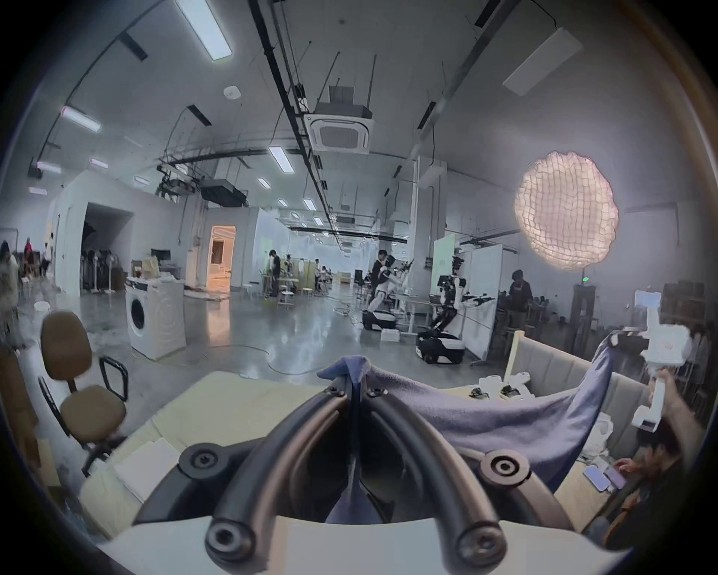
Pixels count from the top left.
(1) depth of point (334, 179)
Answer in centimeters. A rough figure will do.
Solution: ~771 cm
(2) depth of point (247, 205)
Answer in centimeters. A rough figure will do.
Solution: ~648 cm
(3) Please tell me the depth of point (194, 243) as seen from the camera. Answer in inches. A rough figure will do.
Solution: ~225 in
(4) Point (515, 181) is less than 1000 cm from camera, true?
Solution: yes
